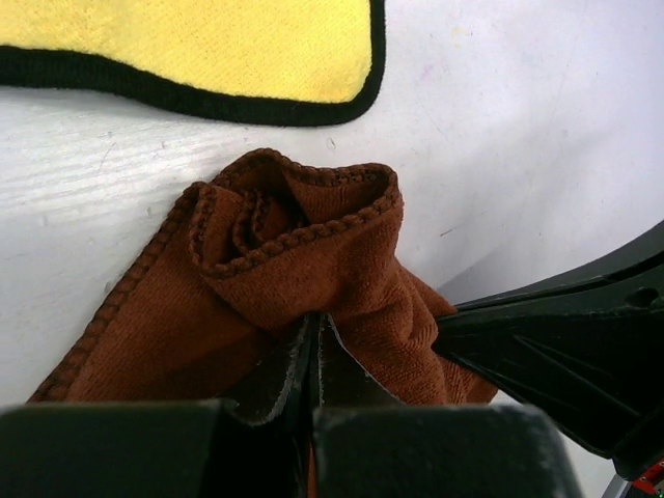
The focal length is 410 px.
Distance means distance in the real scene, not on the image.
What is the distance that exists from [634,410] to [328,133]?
0.511ft

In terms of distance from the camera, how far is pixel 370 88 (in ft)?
0.586

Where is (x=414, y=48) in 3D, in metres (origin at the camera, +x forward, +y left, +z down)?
(0.200, -0.038, -0.102)

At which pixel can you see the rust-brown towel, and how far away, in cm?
[311,249], 11.6 cm

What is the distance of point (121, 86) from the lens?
0.118 metres

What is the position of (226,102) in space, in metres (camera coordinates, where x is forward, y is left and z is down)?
(0.141, 0.039, -0.053)

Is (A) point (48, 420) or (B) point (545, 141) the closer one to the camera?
(A) point (48, 420)

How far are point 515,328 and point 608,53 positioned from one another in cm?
30.6

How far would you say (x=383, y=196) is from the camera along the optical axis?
0.392 feet

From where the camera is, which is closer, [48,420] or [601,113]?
[48,420]

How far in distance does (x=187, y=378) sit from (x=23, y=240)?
0.202ft

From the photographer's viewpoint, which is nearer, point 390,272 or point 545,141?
point 390,272

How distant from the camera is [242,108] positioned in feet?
0.474

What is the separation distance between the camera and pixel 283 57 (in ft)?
0.508

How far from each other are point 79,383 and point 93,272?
1.26 inches

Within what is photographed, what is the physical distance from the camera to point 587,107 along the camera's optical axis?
1.023 feet

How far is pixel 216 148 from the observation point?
0.143 metres

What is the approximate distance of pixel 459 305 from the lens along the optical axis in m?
0.180
